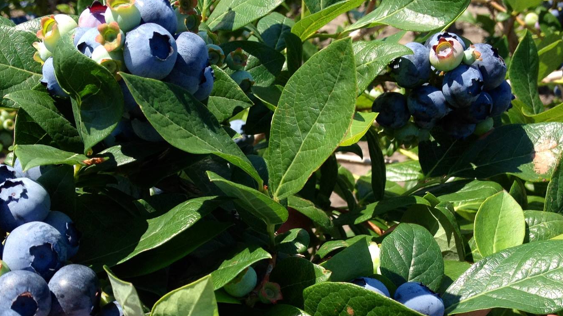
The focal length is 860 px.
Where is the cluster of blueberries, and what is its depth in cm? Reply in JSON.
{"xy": [141, 43], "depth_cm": 18.9}
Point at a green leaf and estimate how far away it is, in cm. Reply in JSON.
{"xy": [532, 277], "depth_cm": 20.5}
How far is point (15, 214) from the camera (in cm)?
19.2
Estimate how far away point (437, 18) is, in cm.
23.3
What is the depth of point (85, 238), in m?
0.205
